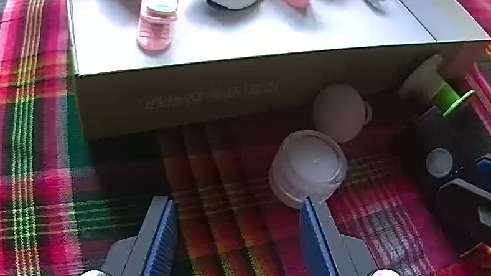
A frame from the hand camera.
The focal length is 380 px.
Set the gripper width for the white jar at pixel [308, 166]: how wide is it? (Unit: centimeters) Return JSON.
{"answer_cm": 2.7}
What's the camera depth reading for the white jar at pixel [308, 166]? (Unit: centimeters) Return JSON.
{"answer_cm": 13.9}
